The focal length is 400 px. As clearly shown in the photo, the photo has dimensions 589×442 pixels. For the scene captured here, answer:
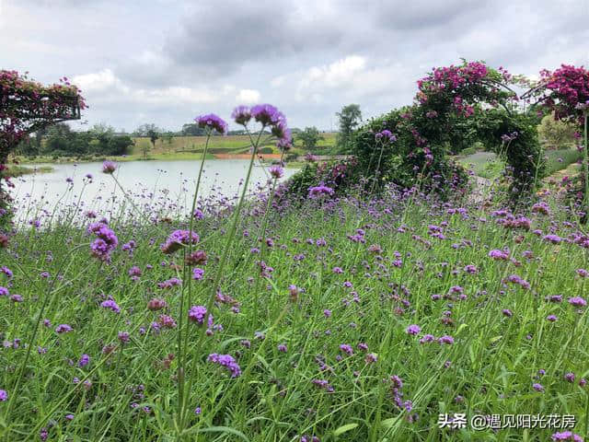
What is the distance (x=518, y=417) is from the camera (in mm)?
1753

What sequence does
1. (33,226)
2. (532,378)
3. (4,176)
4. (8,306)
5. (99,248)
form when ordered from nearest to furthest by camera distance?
(99,248)
(532,378)
(8,306)
(33,226)
(4,176)

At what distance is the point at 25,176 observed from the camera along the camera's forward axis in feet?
29.1

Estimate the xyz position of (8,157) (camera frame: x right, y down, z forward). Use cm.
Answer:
(-504, -111, 702)

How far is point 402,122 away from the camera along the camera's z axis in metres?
7.62

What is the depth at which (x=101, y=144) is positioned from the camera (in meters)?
10.6

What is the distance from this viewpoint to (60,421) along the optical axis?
154 cm

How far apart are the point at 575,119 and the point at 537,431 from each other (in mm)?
7267

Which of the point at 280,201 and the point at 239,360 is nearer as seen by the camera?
the point at 239,360

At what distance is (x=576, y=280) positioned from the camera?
3.17 metres

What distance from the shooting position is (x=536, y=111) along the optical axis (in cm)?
740

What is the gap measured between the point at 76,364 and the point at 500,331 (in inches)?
101

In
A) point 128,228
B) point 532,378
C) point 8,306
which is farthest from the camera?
point 128,228

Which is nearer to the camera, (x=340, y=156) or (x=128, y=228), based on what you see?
(x=128, y=228)

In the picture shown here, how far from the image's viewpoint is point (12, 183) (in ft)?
20.1

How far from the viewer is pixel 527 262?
3.50 meters

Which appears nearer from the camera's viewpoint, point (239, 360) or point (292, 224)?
point (239, 360)

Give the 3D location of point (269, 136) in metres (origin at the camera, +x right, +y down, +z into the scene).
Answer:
(-0.09, -0.29, 1.35)

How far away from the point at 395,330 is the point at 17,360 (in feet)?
6.73

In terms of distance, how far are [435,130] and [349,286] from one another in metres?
5.82

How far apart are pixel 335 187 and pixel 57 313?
249 inches

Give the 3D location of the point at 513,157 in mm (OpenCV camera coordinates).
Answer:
(4167, -1219, 7590)

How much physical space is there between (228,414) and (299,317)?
58 cm
